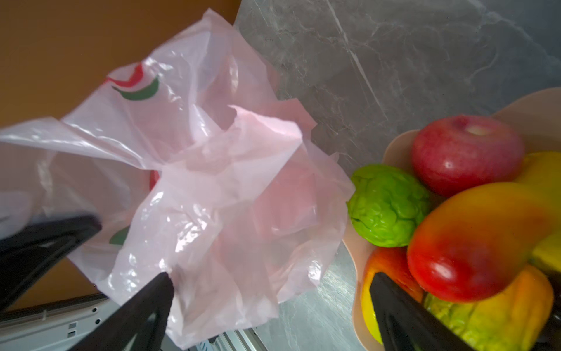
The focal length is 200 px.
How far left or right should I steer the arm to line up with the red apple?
Roughly 0.135 meters right.

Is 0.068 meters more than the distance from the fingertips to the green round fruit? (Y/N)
N

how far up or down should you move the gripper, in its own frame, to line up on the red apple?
Approximately 0.038 meters up.

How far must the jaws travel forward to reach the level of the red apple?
The red apple is 0.062 meters ahead.

